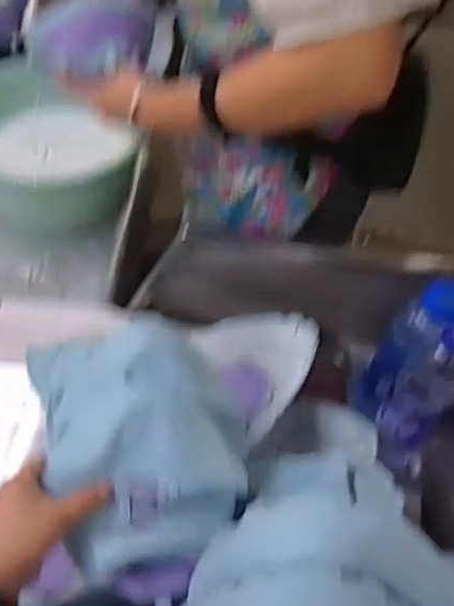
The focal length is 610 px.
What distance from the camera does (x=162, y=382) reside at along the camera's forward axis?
50.9cm

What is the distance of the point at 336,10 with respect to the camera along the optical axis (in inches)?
20.14

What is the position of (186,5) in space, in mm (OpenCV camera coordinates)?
(-51, -334, 726)

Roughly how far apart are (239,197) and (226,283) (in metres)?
0.109

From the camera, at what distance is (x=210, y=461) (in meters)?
0.490

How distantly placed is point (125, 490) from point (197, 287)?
0.349m

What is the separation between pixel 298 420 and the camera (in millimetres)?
711

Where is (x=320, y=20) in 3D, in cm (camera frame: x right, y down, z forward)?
(7.2, -22.5, 52.5)

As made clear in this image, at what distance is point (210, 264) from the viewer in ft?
2.554

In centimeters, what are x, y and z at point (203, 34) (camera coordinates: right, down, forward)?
(-3.2, -29.7, 71.4)

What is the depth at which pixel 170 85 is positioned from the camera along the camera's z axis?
0.645m

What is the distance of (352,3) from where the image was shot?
0.511 meters

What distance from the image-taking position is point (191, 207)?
2.925 feet

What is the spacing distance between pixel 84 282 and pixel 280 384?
0.363 meters

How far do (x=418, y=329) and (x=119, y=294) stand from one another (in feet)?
1.363

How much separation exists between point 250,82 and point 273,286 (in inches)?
10.86

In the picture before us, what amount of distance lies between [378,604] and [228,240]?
0.514 meters

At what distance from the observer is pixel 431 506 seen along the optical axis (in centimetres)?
68.0
